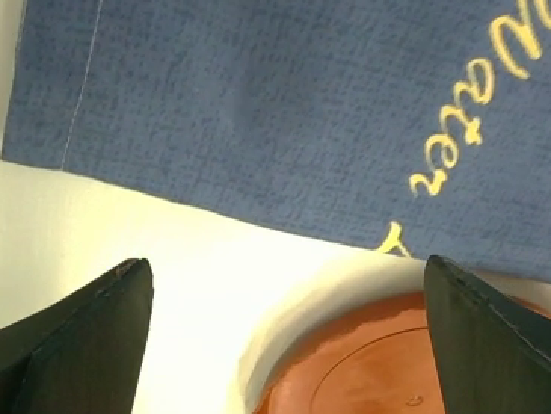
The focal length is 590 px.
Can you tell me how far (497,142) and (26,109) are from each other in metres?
0.16

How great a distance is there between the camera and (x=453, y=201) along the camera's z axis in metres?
0.22

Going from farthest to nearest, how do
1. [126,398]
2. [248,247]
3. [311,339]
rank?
[311,339]
[248,247]
[126,398]

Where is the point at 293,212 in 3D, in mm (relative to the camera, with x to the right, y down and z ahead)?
(7, 2, 217)

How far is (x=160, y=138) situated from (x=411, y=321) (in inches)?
5.13

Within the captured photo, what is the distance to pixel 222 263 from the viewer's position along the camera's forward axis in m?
0.23

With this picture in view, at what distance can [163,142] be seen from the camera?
19.6 centimetres

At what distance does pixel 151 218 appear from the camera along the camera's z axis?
216mm

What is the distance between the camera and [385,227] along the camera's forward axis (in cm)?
22.4

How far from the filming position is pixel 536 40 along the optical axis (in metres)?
0.19

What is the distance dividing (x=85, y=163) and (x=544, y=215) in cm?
17.3

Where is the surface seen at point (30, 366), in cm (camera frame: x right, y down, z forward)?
(-3.4, 2.2, 8.3)

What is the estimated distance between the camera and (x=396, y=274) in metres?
0.24

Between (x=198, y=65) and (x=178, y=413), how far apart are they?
17.7 cm

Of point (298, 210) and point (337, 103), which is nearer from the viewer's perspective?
point (337, 103)

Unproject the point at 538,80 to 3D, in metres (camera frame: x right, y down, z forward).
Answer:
(0.088, -0.042, 0.195)

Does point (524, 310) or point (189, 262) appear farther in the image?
point (189, 262)

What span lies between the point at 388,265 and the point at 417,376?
77mm

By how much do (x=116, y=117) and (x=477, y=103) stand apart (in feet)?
0.39

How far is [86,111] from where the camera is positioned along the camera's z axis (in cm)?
18.6

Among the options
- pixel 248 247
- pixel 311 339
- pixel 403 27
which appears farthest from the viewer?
pixel 311 339

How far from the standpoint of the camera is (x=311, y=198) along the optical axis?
214 millimetres
